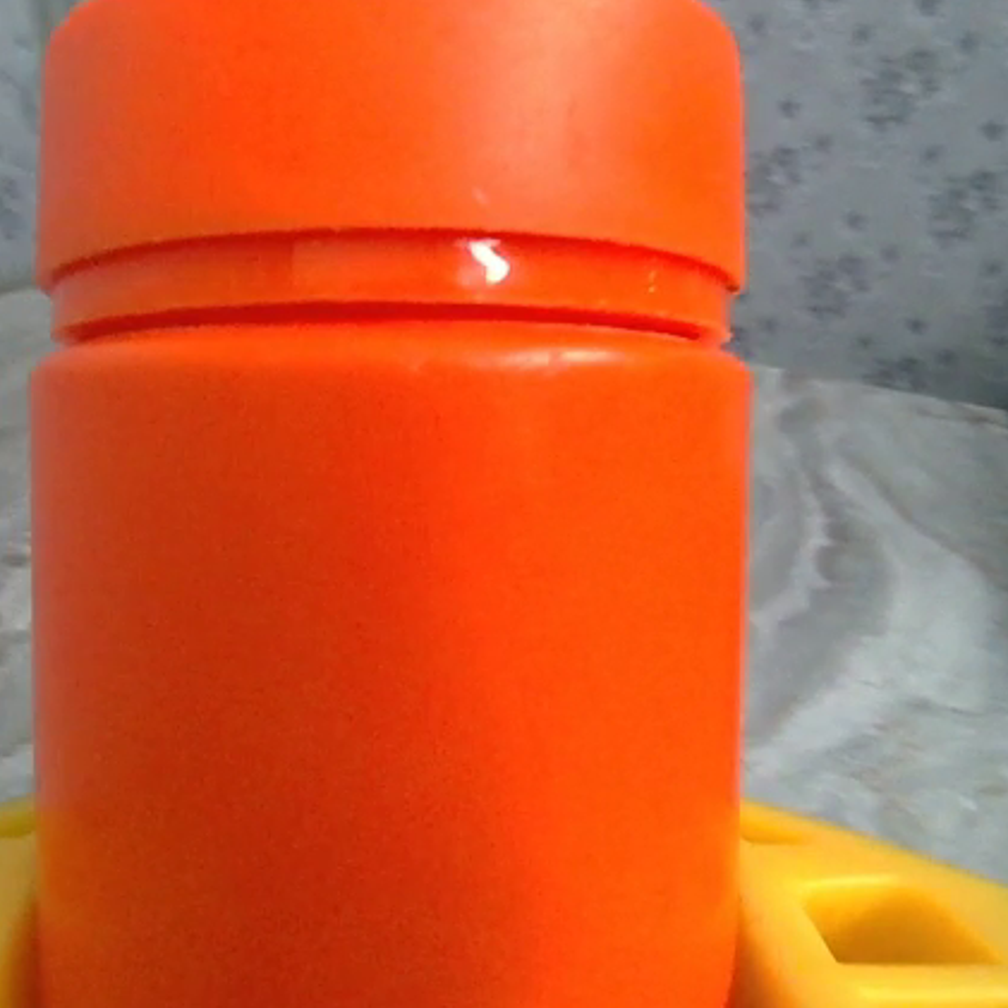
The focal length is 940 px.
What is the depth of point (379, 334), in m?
0.05
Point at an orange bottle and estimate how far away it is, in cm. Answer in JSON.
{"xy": [391, 396], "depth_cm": 4.8}
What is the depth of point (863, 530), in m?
0.49
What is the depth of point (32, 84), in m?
0.74
